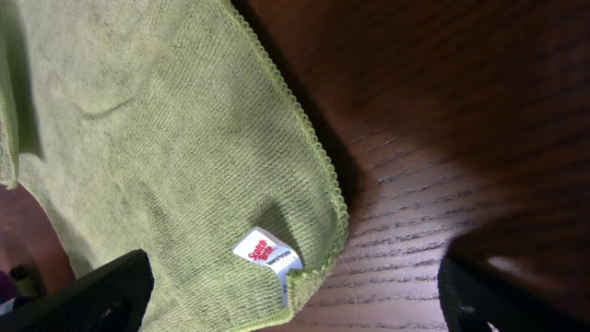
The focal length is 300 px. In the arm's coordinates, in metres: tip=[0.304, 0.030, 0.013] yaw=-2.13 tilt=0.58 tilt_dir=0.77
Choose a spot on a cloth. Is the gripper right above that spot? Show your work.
Cloth: at (164, 155)
Spot straight below the gripper: (320, 246)
Gap right in the picture ≈ -0.100 m
Gap up in the picture ≈ 0.018 m
Picture right, in the arm's axes = (cos(yaw), sin(yaw)) = (cos(-2.13), sin(-2.13)) = (-0.531, -0.848)
Picture up, in the arm's axes = (-sin(yaw), cos(yaw)) = (0.848, -0.531)
Move = gap right · picture right + gap up · picture up = -0.100 · (-0.531, -0.848) + 0.018 · (0.848, -0.531) = (0.068, 0.075) m
New position = tip + move = (0.304, 0.030) + (0.068, 0.075) = (0.372, 0.105) m
Length of the move = √(0.068² + 0.075²) = 0.101 m
Lined up (within 0.02 m)? 0.101 ≥ 0.02, so no
